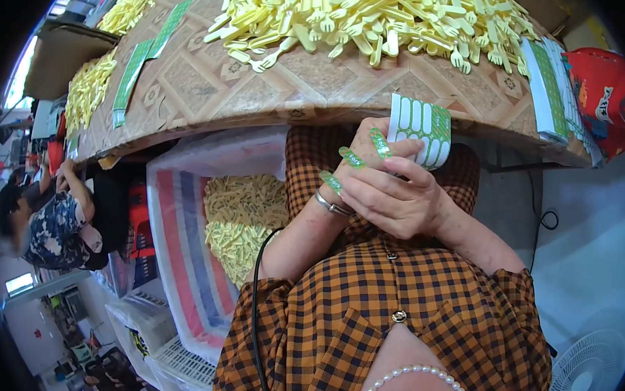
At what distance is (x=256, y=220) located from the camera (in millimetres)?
1027

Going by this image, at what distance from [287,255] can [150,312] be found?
1.482 metres

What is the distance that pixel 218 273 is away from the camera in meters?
1.056

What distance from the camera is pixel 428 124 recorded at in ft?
0.828

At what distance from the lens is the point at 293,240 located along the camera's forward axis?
29.2 cm

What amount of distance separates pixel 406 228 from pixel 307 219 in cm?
12.8

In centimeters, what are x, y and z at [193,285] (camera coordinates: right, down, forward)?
(-55.1, 39.7, 85.9)

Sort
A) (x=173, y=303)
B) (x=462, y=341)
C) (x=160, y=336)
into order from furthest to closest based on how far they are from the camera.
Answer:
(x=160, y=336) → (x=173, y=303) → (x=462, y=341)

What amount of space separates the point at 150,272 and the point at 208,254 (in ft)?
2.479

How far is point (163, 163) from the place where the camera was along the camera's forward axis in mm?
713

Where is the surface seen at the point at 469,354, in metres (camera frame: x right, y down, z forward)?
(0.145, 0.142, 0.126)

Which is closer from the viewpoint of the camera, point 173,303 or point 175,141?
point 173,303

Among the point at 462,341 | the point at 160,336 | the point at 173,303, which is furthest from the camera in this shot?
the point at 160,336

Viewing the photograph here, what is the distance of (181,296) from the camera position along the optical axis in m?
0.751

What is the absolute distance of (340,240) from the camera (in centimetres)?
39.3

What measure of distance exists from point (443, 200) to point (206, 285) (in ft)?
3.533

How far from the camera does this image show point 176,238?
82.8cm

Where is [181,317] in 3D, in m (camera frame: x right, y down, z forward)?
(-0.562, 0.498, 0.718)

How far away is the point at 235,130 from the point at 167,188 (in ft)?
1.483

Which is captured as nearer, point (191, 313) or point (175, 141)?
point (191, 313)

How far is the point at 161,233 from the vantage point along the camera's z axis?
0.737m

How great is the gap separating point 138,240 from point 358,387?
168.3 cm
